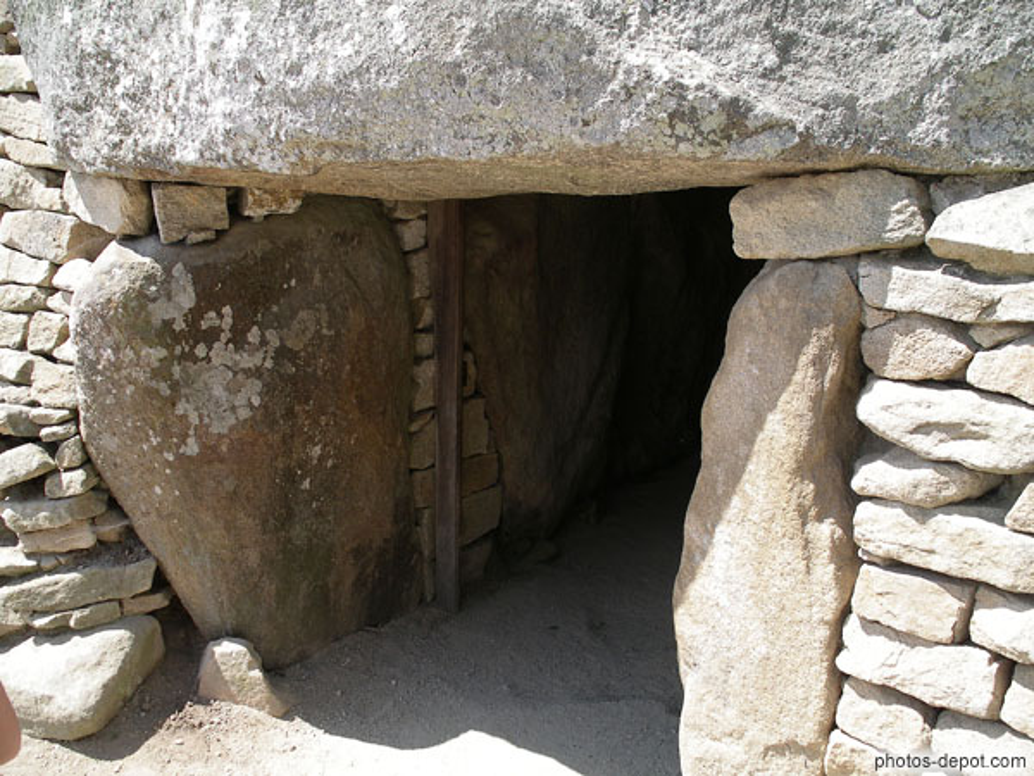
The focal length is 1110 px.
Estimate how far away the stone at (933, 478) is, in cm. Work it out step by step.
Edges: (857, 461), (999, 486)
Actual size ≈ 33.6 cm
Size in the image = √((999 - 857)² + (486 - 461)²) = 144 px
Depth = focal length × actual size / size in the image = 1110 × 33.6 / 144 = 259.0 cm
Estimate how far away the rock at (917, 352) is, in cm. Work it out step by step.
Edges: (860, 349), (973, 349)
Actual size ≈ 26.2 cm
Size in the image = 973 - 860 = 113 px
Depth = focal length × actual size / size in the image = 1110 × 26.2 / 113 = 257.4 cm
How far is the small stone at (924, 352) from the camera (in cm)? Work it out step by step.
Edges: (860, 349), (973, 349)
Actual size ≈ 26.2 cm
Size in the image = 973 - 860 = 113 px
Depth = focal length × actual size / size in the image = 1110 × 26.2 / 113 = 257.4 cm
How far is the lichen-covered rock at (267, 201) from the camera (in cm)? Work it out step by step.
Edges: (239, 197), (302, 203)
Actual size ≈ 18.2 cm
Size in the image = √((302 - 239)² + (203 - 197)²) = 63 px
Depth = focal length × actual size / size in the image = 1110 × 18.2 / 63 = 320.7 cm
